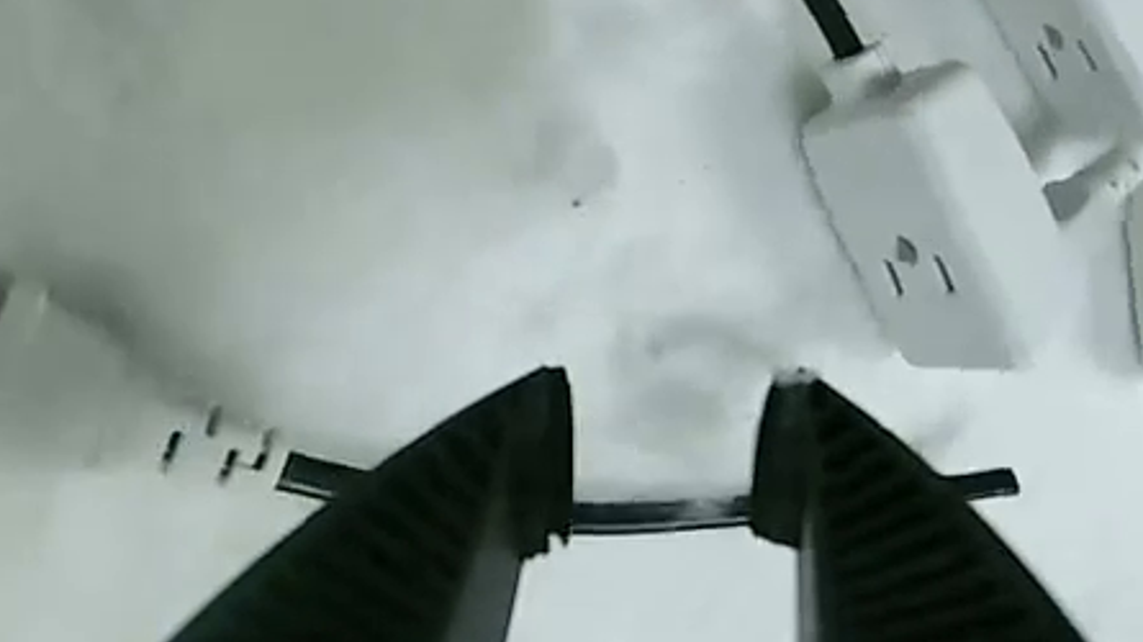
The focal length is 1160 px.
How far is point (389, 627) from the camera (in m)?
0.09
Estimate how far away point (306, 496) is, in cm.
15.9
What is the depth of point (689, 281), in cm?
18.7
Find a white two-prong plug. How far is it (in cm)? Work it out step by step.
Location: (50, 396)
Opposite edges: (46, 467), (57, 306)
Apparent size = sqrt((57 - 46)^2 + (467 - 306)^2) = 161 px
Real size: about 2.0 cm
Distance from the camera = focal length * real size / apparent size = 1160 * 2.0 / 161 = 14.4 cm
